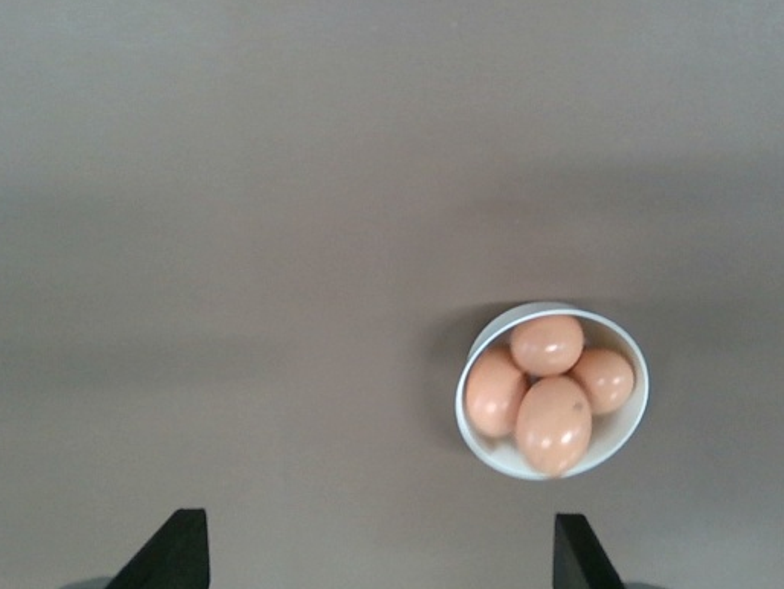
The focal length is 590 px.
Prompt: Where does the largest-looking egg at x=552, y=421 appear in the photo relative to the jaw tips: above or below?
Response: Above

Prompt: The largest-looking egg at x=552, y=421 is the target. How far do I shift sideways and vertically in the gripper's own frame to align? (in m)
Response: Right 0.085 m and down 0.023 m

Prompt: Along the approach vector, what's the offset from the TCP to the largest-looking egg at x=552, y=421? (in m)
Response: 0.167 m

